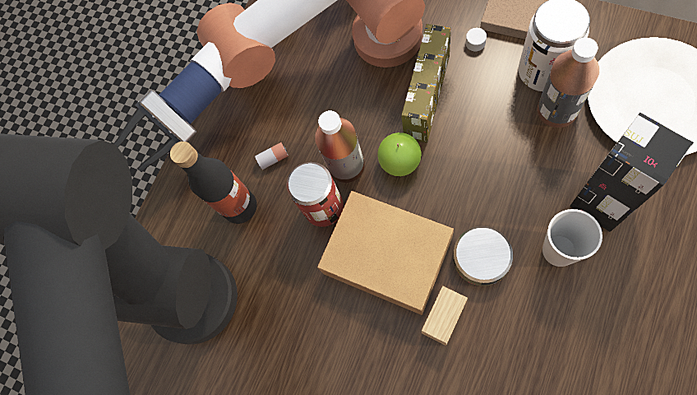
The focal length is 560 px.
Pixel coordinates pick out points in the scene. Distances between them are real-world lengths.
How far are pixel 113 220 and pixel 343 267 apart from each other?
358 millimetres

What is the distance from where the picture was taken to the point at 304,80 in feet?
3.259

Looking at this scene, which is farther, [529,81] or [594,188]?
[529,81]

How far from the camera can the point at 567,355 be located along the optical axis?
79.2cm

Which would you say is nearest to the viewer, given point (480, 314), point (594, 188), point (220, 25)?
point (594, 188)

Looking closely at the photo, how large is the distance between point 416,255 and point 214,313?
0.314 metres

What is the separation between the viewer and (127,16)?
1.954 meters

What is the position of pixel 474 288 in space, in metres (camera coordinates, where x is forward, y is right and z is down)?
(0.839, 0.188, 0.136)

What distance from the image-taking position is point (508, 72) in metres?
0.942

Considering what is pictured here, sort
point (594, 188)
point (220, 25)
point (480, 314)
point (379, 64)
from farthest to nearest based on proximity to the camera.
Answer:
point (379, 64), point (220, 25), point (480, 314), point (594, 188)

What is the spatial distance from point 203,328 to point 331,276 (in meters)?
0.207

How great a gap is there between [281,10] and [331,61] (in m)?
0.171

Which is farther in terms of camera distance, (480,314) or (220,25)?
(220,25)

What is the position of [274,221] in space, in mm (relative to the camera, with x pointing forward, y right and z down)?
(917, -120, 40)

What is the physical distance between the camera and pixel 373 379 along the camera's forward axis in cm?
81.9

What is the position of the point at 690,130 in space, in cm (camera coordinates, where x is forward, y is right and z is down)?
(86.0, 52.2, -10.2)

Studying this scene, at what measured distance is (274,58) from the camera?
3.023ft

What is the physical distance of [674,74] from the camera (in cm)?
89.6

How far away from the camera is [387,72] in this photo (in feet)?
3.198

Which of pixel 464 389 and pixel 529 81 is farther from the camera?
pixel 529 81

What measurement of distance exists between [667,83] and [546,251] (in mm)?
353

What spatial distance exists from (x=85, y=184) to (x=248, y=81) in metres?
0.469

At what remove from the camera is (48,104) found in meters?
1.884
